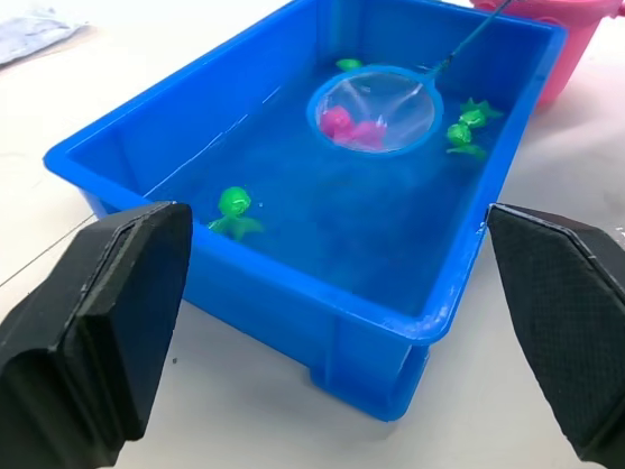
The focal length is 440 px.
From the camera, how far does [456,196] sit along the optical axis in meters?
0.271

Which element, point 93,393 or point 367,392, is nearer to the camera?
point 93,393

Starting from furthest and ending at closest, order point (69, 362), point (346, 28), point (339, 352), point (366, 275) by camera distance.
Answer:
point (346, 28)
point (366, 275)
point (339, 352)
point (69, 362)

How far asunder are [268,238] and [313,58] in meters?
0.188

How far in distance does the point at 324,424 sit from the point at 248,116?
8.35 inches

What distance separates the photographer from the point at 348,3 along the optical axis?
1.123ft

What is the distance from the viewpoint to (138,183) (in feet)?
0.794

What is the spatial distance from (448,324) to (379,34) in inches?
10.86

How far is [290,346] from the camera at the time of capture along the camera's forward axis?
7.68 inches

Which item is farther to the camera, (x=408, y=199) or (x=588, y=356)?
(x=408, y=199)

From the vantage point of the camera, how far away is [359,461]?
6.95 inches

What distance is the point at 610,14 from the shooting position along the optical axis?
29.7 centimetres

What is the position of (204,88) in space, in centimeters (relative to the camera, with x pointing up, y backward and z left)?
(8.7, -26.2, 6.4)

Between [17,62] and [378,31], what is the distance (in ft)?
1.109

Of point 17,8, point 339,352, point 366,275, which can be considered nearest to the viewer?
point 339,352

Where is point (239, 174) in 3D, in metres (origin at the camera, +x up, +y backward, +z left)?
(0.038, -0.277, 0.046)

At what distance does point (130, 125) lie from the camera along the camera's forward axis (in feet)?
0.731

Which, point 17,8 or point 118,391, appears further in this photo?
point 17,8

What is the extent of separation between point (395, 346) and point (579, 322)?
0.305 ft

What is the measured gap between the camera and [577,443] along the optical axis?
0.068 meters

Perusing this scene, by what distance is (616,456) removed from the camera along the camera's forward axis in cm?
6.2

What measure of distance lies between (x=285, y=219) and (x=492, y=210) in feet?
0.558

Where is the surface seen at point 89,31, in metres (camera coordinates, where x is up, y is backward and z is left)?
(0.210, -0.453, 0.232)
